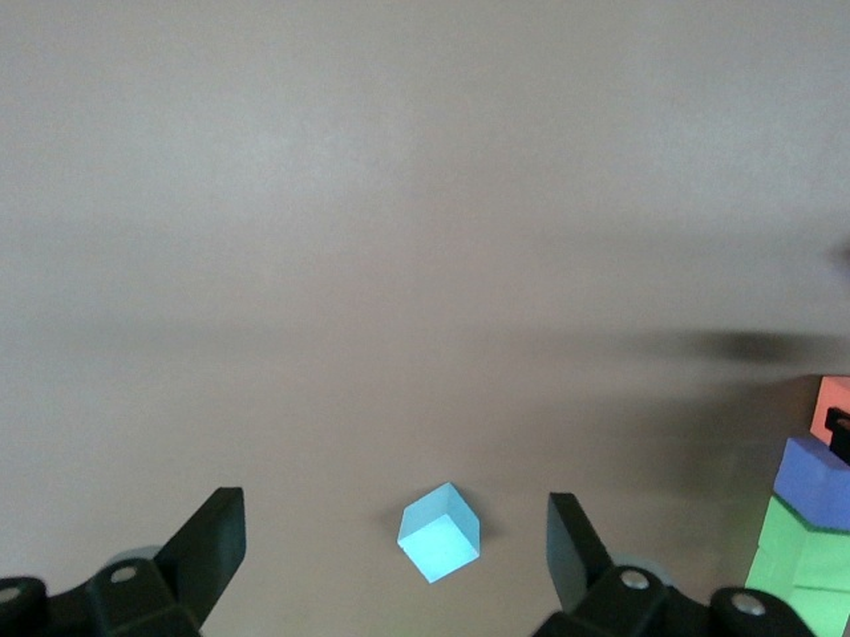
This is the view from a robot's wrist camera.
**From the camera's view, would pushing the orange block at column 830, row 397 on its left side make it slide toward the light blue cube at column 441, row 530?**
No.

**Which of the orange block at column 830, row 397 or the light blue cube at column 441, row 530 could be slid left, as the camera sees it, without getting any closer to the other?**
The light blue cube.

